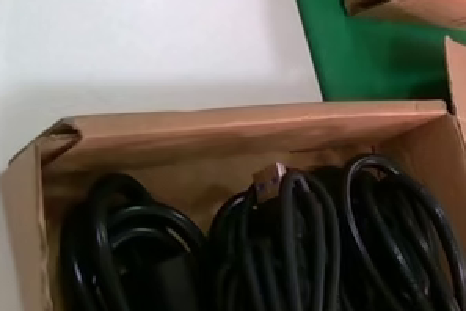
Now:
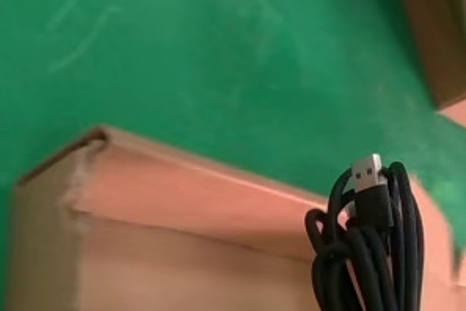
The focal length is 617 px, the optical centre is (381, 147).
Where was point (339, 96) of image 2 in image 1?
out of view
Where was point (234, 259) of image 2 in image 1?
out of view
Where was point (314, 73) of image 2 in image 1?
out of view
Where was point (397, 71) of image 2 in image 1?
out of view
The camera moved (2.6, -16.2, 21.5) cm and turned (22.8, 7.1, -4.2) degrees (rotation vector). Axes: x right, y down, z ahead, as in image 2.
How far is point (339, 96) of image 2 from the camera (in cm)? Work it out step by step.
Same point in image 1: out of view, so can't triangulate
Depth ≈ 44.9 cm
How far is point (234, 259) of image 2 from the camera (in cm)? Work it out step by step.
Same point in image 1: out of view, so can't triangulate
Depth ≈ 29.0 cm
